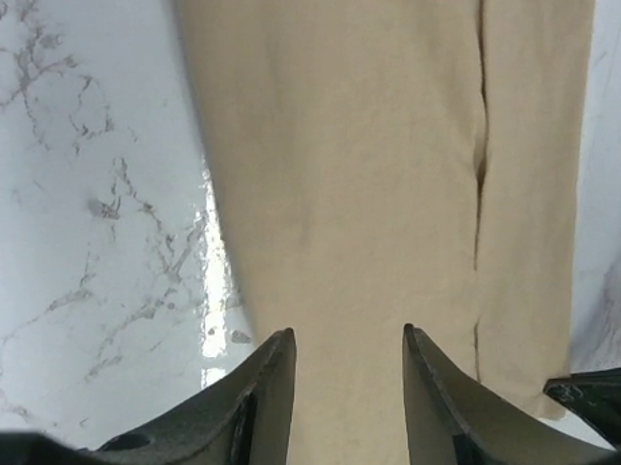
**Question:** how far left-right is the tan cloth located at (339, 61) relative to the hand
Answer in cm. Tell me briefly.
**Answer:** Looks like 0.3 centimetres to the left.

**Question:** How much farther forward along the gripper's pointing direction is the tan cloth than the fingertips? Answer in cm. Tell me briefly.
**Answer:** About 13.9 centimetres along the axis.

